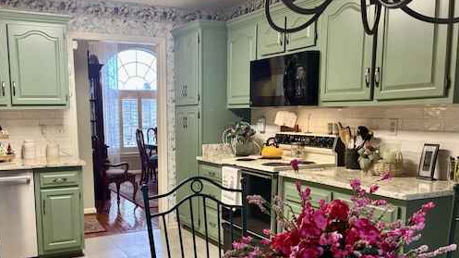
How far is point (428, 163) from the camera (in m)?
3.008
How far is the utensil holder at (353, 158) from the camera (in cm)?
351.9
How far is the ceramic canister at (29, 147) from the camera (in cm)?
446.9
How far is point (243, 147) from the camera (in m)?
4.582
